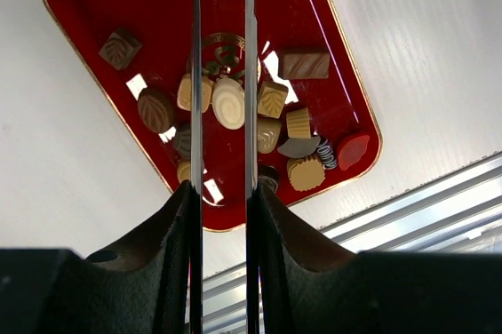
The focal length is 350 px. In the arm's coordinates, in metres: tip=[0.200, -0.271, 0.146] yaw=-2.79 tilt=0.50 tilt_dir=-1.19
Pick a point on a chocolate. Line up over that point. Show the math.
Chocolate: at (229, 103)
Going straight down, the gripper lands at: (227, 113)
Offset right in the image ≈ 0.002 m
Offset up in the image ≈ 0.008 m
Image right, in the arm's axes = (cos(yaw), sin(yaw)) = (cos(-2.79), sin(-2.79)) = (-0.939, -0.344)
Image up, in the arm's axes = (-sin(yaw), cos(yaw)) = (0.344, -0.939)
Move = offset right × image right + offset up × image up = 0.002 × (-0.939, -0.344) + 0.008 × (0.344, -0.939) = (0.001, -0.008) m
New position = tip + move = (0.200, -0.271) + (0.001, -0.008) = (0.201, -0.279) m
Length of the move = √(0.001² + (-0.008)²) = 0.008 m
Lined up before moving (within 0.02 m)? 0.008 < 0.02, so yes
